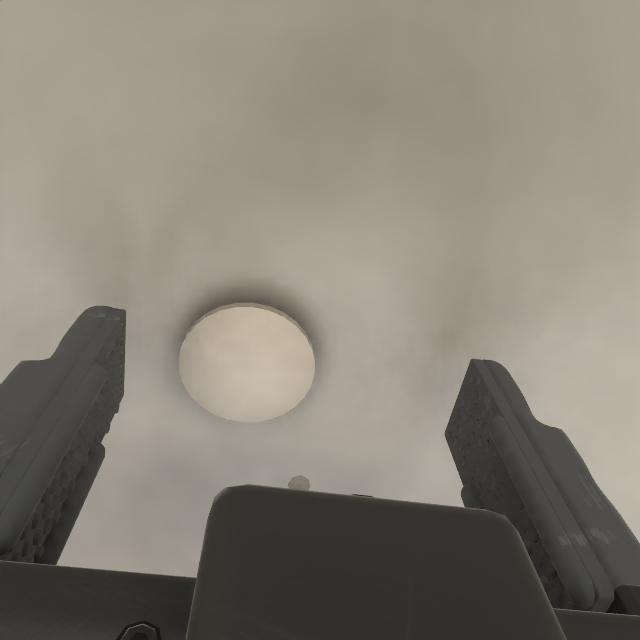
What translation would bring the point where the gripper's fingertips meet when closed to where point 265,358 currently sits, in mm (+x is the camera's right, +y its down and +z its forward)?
(-10, -4, 8)

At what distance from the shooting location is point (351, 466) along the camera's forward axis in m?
0.202

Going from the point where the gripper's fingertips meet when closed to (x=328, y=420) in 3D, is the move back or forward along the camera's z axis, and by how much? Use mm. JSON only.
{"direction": "forward", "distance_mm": 35}

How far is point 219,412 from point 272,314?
39 mm

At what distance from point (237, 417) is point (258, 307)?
0.128 feet

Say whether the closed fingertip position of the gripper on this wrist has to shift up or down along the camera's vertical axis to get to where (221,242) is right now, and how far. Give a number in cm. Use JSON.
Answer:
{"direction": "up", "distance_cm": 3.8}

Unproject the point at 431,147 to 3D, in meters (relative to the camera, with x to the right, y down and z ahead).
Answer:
(0.030, -0.047, 0.151)

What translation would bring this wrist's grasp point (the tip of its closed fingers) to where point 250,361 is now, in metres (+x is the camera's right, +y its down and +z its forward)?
(-0.014, -0.003, 0.008)

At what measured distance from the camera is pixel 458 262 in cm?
16.7

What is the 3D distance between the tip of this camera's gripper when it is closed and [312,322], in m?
0.023

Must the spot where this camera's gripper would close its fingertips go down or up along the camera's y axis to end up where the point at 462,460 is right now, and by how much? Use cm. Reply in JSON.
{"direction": "down", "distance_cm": 2.2}

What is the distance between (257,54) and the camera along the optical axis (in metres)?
0.139

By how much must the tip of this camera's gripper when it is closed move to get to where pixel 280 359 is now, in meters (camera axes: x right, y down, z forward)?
(-0.005, -0.004, 0.009)

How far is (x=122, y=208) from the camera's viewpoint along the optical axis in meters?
0.155

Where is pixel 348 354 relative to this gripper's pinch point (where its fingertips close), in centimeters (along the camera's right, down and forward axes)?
(1.6, -0.5, 2.3)

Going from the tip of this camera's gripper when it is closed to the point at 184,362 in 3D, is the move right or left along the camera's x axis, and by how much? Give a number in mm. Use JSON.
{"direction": "left", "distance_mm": 35}

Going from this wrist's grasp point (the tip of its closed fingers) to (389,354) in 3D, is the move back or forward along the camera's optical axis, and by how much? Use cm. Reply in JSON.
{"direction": "forward", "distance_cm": 2.3}

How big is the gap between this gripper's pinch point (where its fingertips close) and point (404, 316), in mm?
41

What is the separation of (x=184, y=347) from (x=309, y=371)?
3.9 centimetres

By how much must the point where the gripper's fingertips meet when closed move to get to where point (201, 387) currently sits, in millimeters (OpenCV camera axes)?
(-30, 5, 13)
